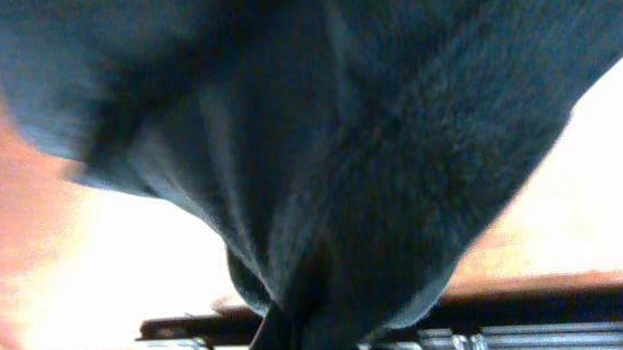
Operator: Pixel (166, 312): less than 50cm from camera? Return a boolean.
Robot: true
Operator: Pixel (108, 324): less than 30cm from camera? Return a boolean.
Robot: false
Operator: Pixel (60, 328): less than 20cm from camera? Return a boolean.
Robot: false
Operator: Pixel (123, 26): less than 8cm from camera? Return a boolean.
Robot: false
